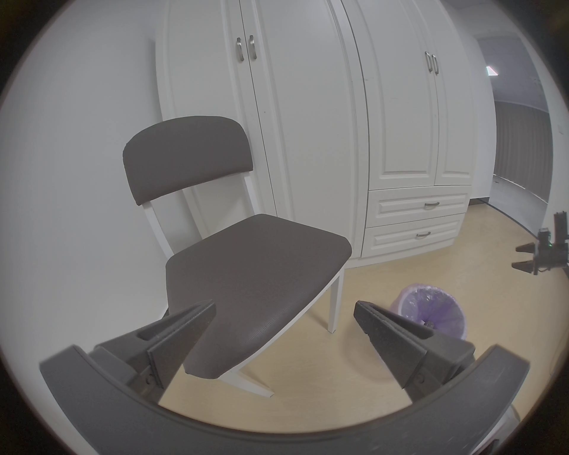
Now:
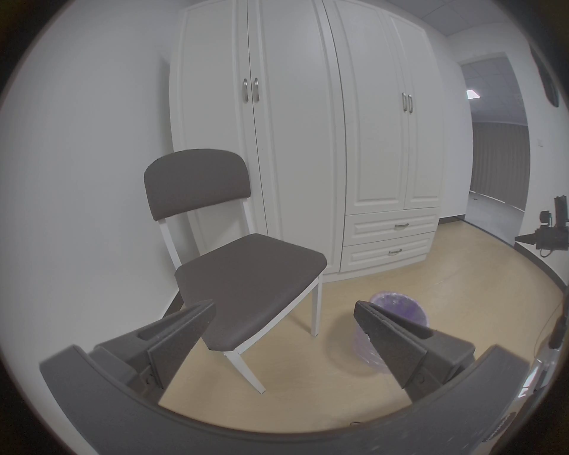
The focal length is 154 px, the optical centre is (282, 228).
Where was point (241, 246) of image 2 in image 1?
[242, 229]
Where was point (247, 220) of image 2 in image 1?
[250, 199]
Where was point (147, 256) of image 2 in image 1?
[146, 246]
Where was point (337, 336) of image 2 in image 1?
[357, 333]
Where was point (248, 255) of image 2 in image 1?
[250, 240]
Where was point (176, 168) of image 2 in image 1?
[159, 141]
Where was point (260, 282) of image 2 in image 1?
[261, 277]
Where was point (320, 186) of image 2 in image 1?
[338, 155]
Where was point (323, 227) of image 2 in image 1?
[342, 204]
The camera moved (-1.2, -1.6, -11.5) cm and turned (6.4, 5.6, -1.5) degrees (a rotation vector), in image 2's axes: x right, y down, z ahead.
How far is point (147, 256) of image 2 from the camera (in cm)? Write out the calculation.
Match in image 1: (146, 246)
Lens distortion: too large to triangulate
Depth ≈ 60.7 cm
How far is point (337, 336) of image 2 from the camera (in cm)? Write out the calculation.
Match in image 1: (357, 333)
Lens distortion: too large to triangulate
Depth ≈ 58.2 cm
